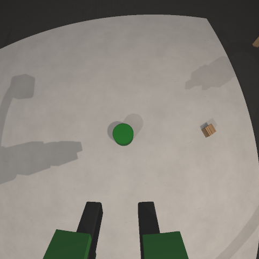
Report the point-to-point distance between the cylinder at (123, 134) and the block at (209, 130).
around 218 millimetres
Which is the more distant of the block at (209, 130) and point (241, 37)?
point (241, 37)
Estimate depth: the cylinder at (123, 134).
around 352 millimetres
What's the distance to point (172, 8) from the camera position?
around 1319 millimetres
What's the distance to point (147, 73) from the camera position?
around 432 millimetres
